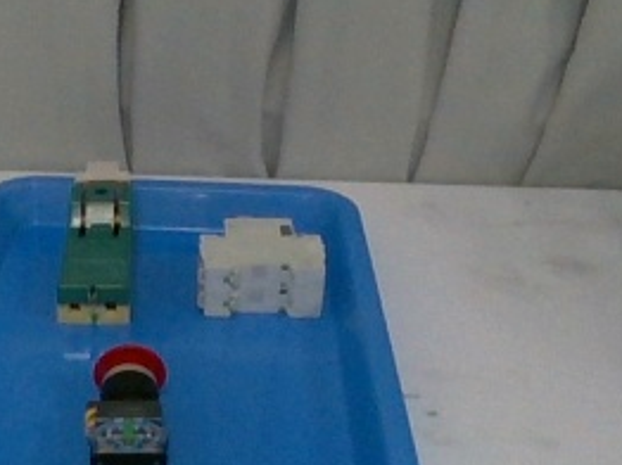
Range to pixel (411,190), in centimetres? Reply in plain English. The estimated depth of pixel (411,190) from the camera is 78.2 centimetres.
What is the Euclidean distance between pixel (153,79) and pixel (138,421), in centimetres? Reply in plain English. Pixel (153,79) and pixel (138,421) sit about 33.3 centimetres from each other.
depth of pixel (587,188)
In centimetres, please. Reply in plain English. The range from the camera to pixel (587,188) is 80.7 centimetres.
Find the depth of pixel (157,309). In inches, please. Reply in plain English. Pixel (157,309) appears at a camera distance of 23.4 inches.
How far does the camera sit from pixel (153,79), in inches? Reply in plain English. The distance from the camera to pixel (153,79) is 27.8 inches.
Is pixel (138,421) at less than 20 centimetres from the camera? no
